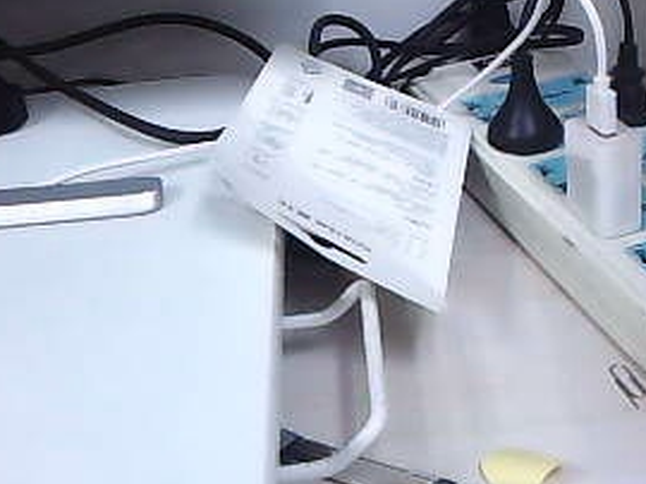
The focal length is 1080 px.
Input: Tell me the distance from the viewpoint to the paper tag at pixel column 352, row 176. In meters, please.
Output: 0.45
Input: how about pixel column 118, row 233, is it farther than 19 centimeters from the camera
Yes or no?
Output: Yes.
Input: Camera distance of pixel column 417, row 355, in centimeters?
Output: 44
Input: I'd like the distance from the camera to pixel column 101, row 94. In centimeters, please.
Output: 57
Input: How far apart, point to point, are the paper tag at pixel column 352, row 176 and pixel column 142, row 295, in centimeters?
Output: 11
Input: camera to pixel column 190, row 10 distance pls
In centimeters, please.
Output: 63
